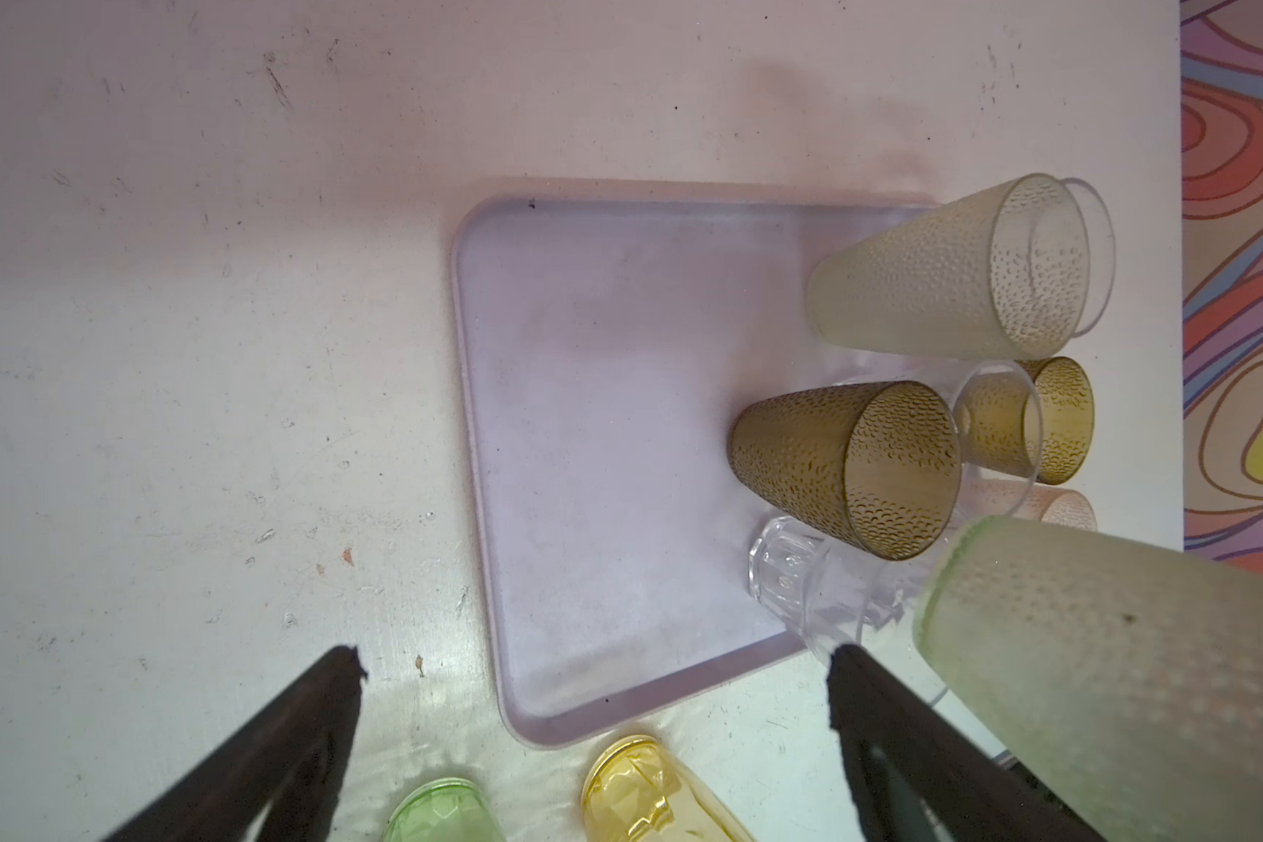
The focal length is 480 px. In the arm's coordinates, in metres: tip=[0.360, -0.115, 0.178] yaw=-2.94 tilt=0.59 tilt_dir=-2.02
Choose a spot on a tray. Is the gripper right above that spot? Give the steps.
Tray: pixel (572, 427)
Spot straight below the gripper: (473, 510)
Error right in the picture ≈ 0.053 m
Error up in the picture ≈ 0.037 m
Picture right, in the arm's axes = (cos(yaw), sin(yaw)) = (cos(-2.94), sin(-2.94)) = (-0.980, -0.200)
Picture up, in the arm's axes = (-sin(yaw), cos(yaw)) = (0.200, -0.980)
Move = error right * picture right + error up * picture up = 0.053 * (-0.980, -0.200) + 0.037 * (0.200, -0.980) = (-0.045, -0.047) m
Target = tip + move = (0.360, -0.115) + (-0.045, -0.047) = (0.315, -0.162) m
Length of the move = sqrt((-0.045)^2 + (-0.047)^2) = 0.065 m
Lined up (within 0.02 m)? 0.065 >= 0.02, so no
